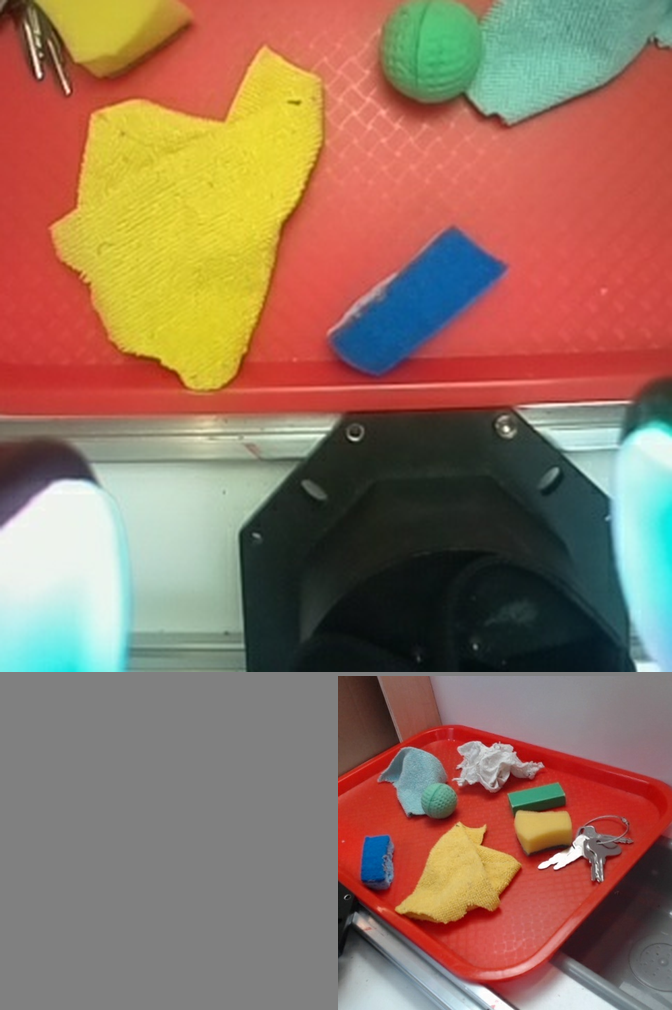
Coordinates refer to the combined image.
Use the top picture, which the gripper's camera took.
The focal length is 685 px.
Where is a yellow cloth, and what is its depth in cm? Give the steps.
Location: (186, 216)
Endpoints: (80, 165), (281, 237)
Span in the image = √((281 − 80)² + (237 − 165)²) = 214 px
True span ≈ 8.9 cm
Distance = focal length × true span / span in the image = 685 × 8.9 / 214 = 28.5 cm
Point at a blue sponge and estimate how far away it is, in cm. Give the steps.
Location: (414, 298)
Endpoints: (345, 362), (481, 248)
Span in the image = √((481 − 345)² + (362 − 248)²) = 177 px
True span ≈ 7.0 cm
Distance = focal length × true span / span in the image = 685 × 7.0 / 177 = 27.1 cm
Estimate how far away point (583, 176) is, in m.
0.289
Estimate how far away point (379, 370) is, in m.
0.270
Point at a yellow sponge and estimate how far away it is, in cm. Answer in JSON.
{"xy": [101, 8], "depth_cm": 26.3}
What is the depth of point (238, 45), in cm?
29.0
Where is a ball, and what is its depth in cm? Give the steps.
Location: (430, 48)
Endpoints: (379, 49), (482, 49)
Span in the image = 482 − 379 = 103 px
True span ≈ 4.0 cm
Distance = focal length × true span / span in the image = 685 × 4.0 / 103 = 26.6 cm
